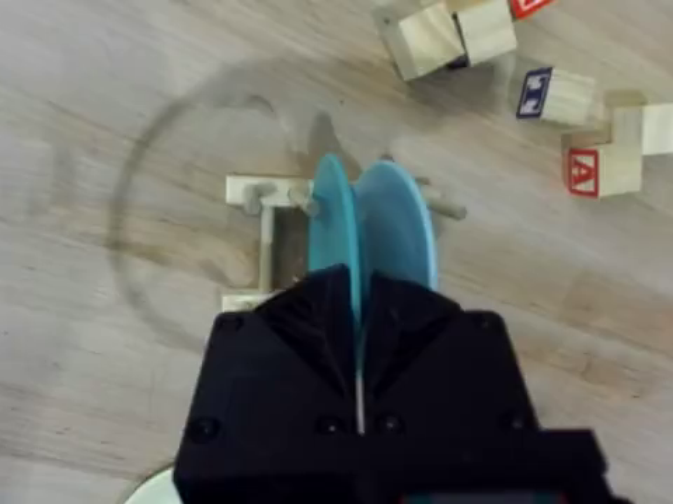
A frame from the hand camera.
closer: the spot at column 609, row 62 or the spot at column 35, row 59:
the spot at column 35, row 59
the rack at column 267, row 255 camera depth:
30 centimeters
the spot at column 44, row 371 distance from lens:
30 centimeters
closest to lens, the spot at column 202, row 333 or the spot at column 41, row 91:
the spot at column 41, row 91
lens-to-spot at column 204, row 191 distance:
29 centimeters
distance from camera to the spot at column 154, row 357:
31 centimeters
